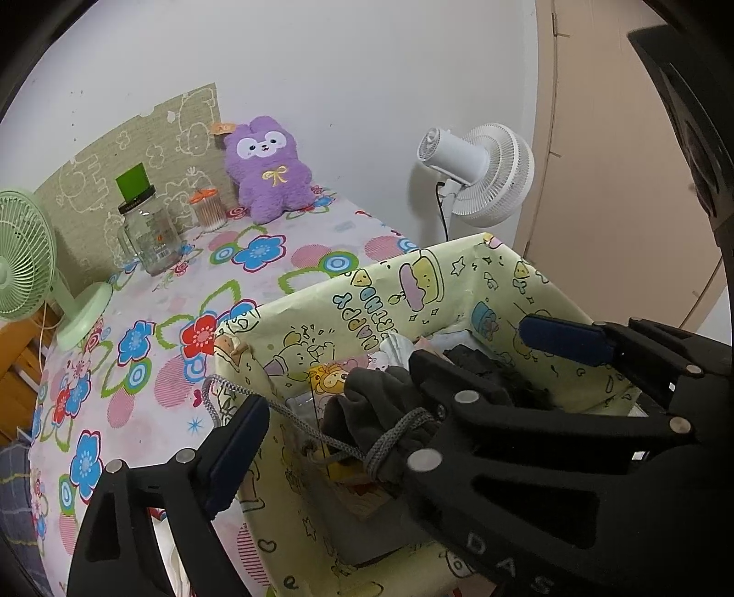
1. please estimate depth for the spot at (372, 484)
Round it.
14 cm
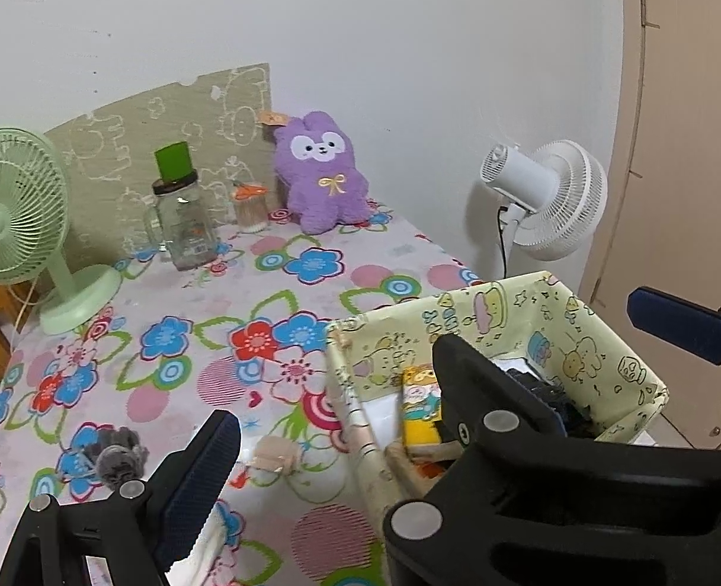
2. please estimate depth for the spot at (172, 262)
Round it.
54 cm
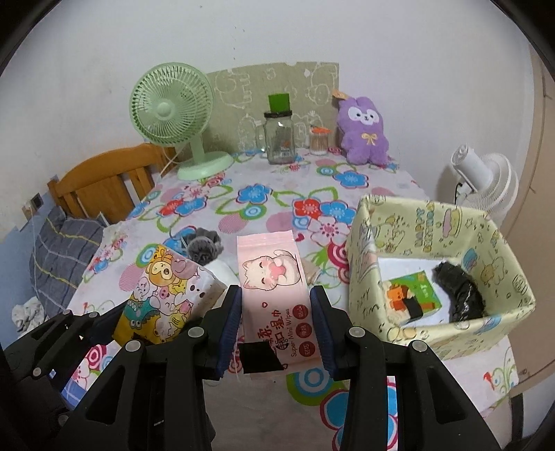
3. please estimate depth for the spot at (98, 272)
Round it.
30 cm
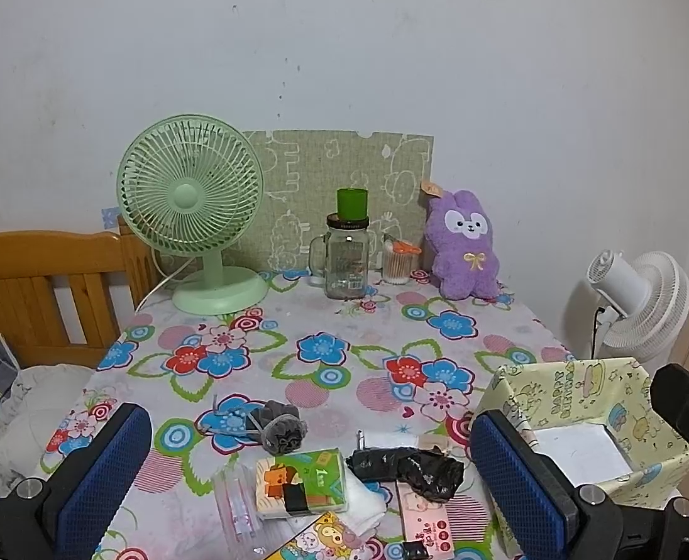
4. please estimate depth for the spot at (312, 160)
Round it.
71 cm
